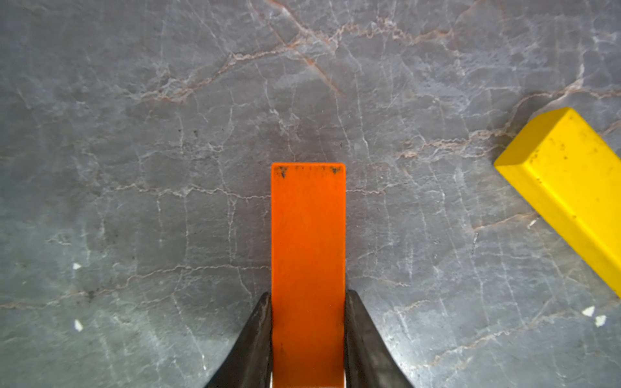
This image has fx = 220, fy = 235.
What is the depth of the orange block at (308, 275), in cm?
7.9
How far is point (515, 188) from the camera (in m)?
0.10
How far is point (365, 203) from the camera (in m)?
0.09
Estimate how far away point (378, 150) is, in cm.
9.2
